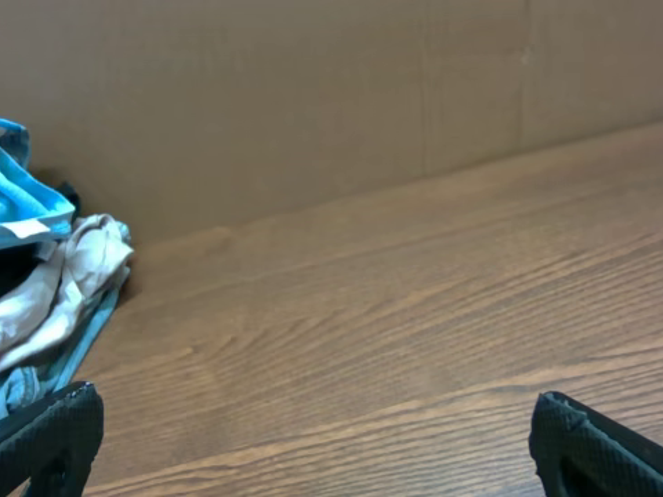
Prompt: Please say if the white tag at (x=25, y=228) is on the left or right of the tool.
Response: left

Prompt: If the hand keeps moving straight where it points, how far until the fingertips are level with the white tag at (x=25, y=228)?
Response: 260 mm

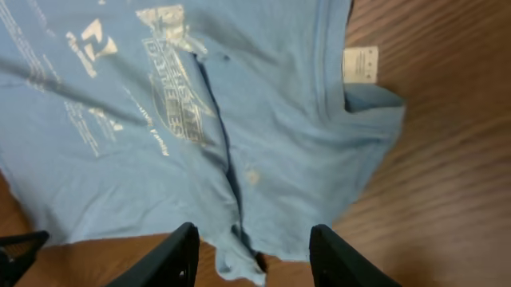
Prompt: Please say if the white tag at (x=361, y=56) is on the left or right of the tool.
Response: right

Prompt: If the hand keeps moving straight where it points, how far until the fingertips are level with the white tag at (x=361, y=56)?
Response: 131 mm

